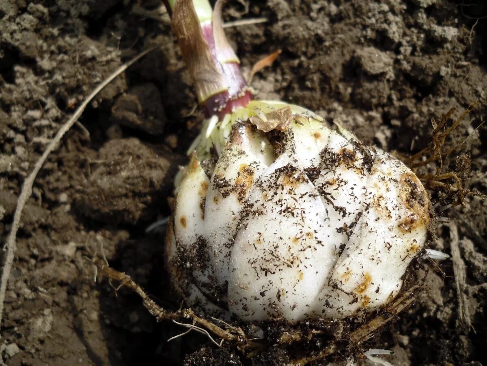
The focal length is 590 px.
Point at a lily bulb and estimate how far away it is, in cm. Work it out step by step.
Pixel: (290, 219)
Endpoints: (173, 212), (427, 225)
Size in the image = sqrt((427 - 173)^2 + (225 - 212)^2) = 254 px
Actual size: about 8.0 cm
Distance from the camera = focal length * actual size / size in the image = 590 * 8.0 / 254 = 18.6 cm
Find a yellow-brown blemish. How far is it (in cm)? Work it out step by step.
Pixel: (413, 203)
Endpoints: (410, 172), (415, 228)
Size in the image = sqrt((415 - 410)^2 + (228 - 172)^2) = 56 px
Actual size: about 1.8 cm
Distance from the camera = focal length * actual size / size in the image = 590 * 1.8 / 56 = 19.0 cm
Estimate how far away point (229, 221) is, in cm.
18.9
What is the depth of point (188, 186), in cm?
20.1
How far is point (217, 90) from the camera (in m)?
0.217
